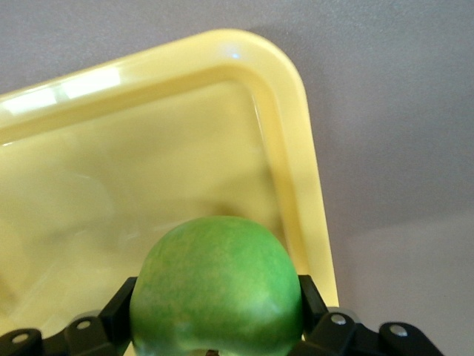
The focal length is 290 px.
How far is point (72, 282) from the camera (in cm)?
21.4
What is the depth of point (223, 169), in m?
0.170
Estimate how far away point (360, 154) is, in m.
0.170
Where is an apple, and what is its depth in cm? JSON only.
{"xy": [218, 285], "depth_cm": 11.0}
